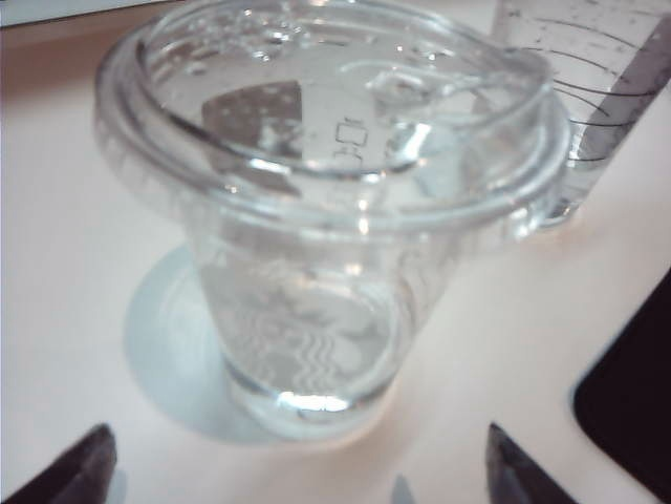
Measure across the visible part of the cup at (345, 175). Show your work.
Real size ≈ 17.0 cm
Edge pixels: (193, 258), (547, 67)
Apparent size = √((547 − 193)² + (258 − 67)²) = 402 px
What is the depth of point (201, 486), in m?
0.142
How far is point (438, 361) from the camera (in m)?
0.184
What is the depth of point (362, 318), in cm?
19.1
